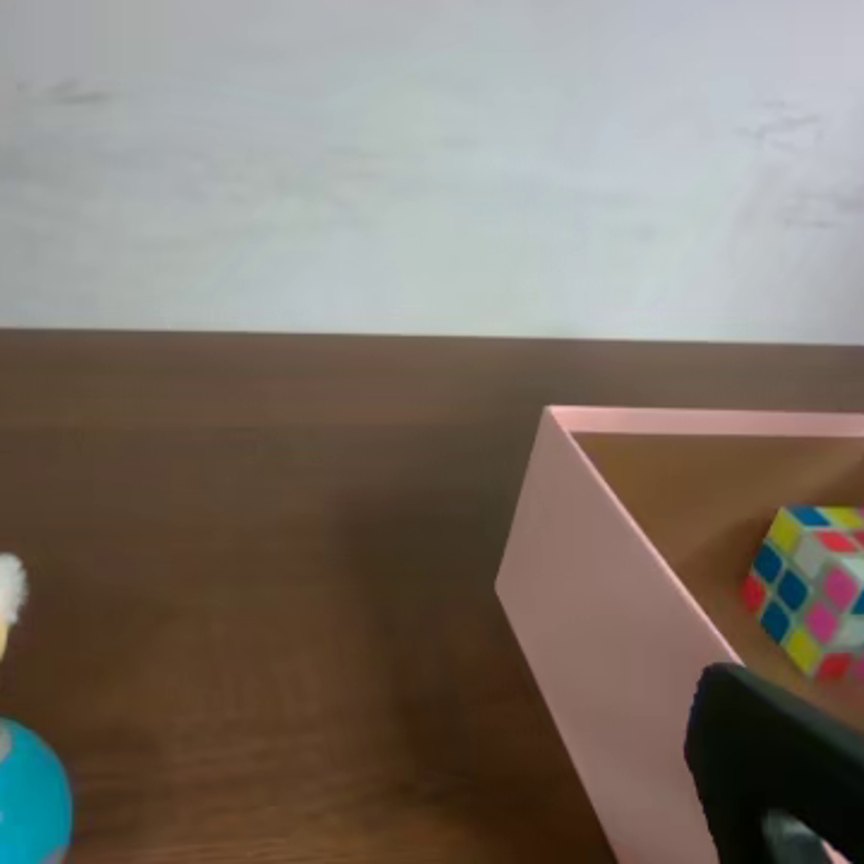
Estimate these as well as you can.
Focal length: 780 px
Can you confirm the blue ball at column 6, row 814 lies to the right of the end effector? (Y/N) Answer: N
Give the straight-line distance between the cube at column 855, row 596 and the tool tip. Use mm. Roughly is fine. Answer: That's about 328 millimetres.
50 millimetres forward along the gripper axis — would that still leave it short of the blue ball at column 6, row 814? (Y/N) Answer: Y
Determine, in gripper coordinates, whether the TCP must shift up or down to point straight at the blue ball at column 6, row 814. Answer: Move the gripper down.
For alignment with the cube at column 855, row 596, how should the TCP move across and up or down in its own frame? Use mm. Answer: Go 226 millimetres to the right and 135 millimetres down.
